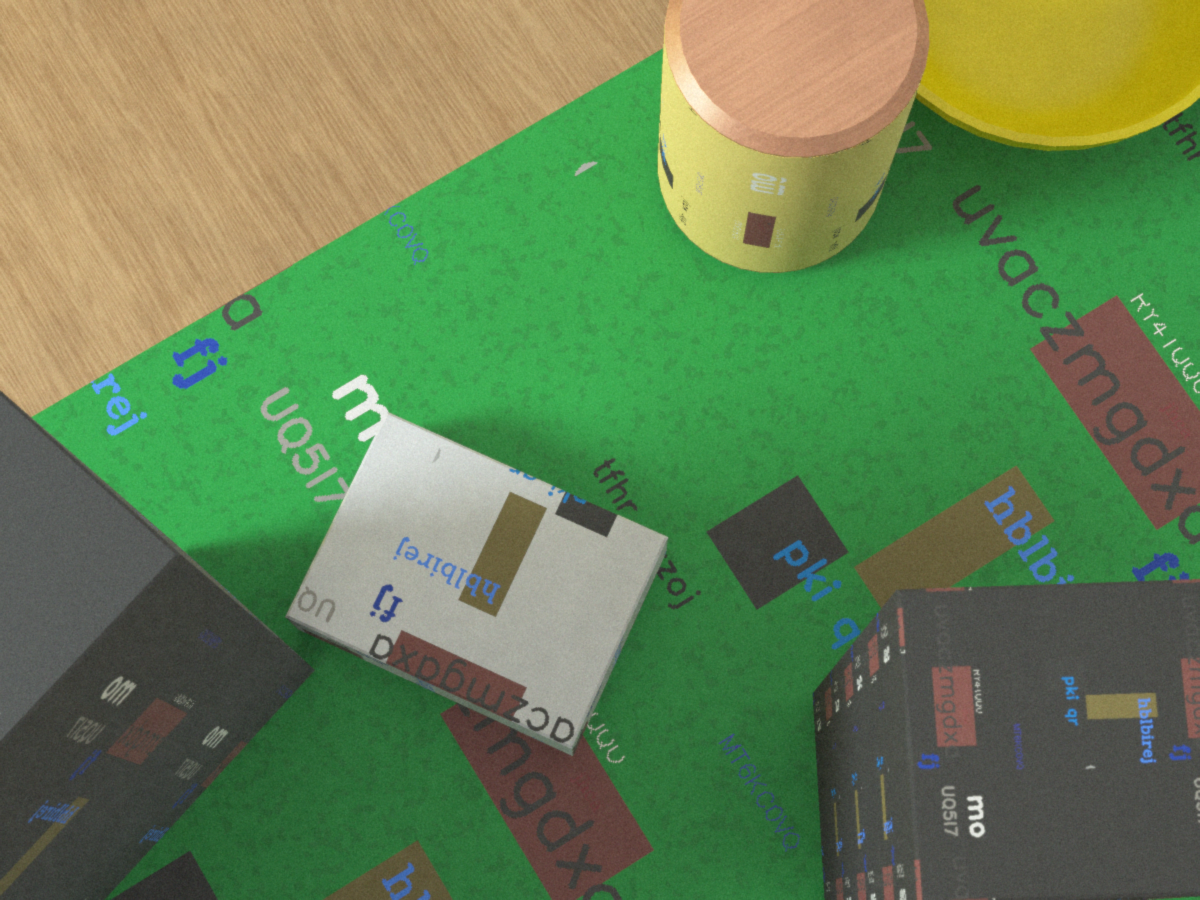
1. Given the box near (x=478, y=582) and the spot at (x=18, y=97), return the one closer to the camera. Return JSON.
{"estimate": "box near (x=478, y=582)"}
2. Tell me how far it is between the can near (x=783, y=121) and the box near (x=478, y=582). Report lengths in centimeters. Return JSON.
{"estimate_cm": 16.6}
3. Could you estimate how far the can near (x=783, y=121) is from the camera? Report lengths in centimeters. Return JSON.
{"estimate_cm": 56.0}
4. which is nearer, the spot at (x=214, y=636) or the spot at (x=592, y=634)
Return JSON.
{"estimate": "spot at (x=214, y=636)"}
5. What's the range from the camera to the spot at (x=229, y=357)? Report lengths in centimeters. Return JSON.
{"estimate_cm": 66.1}
